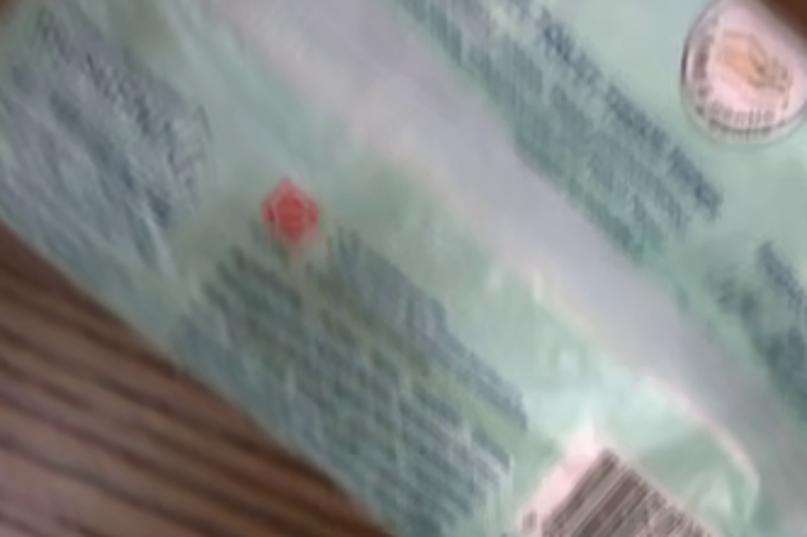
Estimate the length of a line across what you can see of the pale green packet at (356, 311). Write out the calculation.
Real size ≈ 5.2 cm
Endpoints: (256, 412), (513, 154)
Size in pixels = √((513 − 256)² + (412 − 154)²) = 364 px
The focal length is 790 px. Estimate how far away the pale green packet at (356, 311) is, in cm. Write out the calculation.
Distance = focal length × real size ÷ size in pixels = 790 × 5.2 ÷ 364 = 11.3 cm
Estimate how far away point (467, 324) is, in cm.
10.6
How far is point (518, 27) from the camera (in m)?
0.099
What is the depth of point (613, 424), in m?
0.108
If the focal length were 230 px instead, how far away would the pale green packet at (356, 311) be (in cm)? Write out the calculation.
Distance = focal length × real size ÷ size in pixels = 230 × 5.2 ÷ 364 = 3.3 cm
